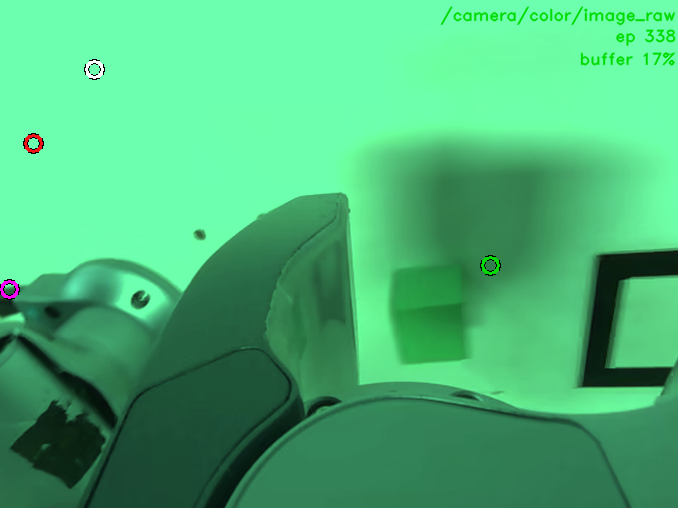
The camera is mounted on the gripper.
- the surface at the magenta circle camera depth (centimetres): 33.8
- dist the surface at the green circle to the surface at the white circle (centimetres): 24.4
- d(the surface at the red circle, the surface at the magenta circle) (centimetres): 12.3
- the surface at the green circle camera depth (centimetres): 27.4
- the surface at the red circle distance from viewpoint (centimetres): 27.7
